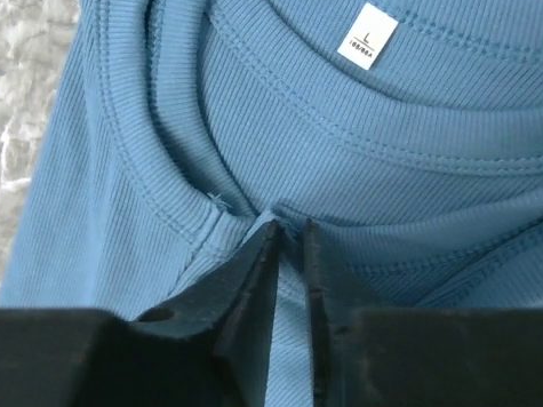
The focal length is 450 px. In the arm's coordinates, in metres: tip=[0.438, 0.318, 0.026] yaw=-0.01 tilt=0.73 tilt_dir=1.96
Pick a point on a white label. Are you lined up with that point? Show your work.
White label: pixel (372, 30)
Going straight down, the gripper lands at: (293, 230)
Offset right in the image ≈ 0.024 m
Offset up in the image ≈ 0.063 m
Image right, in the arm's axes = (cos(yaw), sin(yaw)) = (cos(-0.01), sin(-0.01)) = (1.000, -0.010)
Image up, in the arm's axes = (-sin(yaw), cos(yaw)) = (0.010, 1.000)
Move = offset right × image right + offset up × image up = 0.024 × (1.000, -0.010) + 0.063 × (0.010, 1.000) = (0.025, 0.063) m
Goal = tip + move = (0.438, 0.318) + (0.025, 0.063) = (0.463, 0.381) m
Length of the move = √(0.025² + 0.063²) = 0.068 m
Lined up (within 0.02 m)? 0.068 ≥ 0.02, so no
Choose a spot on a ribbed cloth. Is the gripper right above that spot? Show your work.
Ribbed cloth: pixel (481, 170)
Going straight down, the gripper lands at: (293, 230)
Offset right in the image ≈ 0.058 m
Offset up in the image ≈ 0.024 m
Image right, in the arm's axes = (cos(yaw), sin(yaw)) = (cos(-0.01), sin(-0.01)) = (1.000, -0.010)
Image up, in the arm's axes = (-sin(yaw), cos(yaw)) = (0.010, 1.000)
Move = offset right × image right + offset up × image up = 0.058 × (1.000, -0.010) + 0.024 × (0.010, 1.000) = (0.058, 0.023) m
Goal = tip + move = (0.438, 0.318) + (0.058, 0.023) = (0.496, 0.341) m
Length of the move = √(0.058² + 0.023²) = 0.062 m
Lined up (within 0.02 m)? 0.062 ≥ 0.02, so no
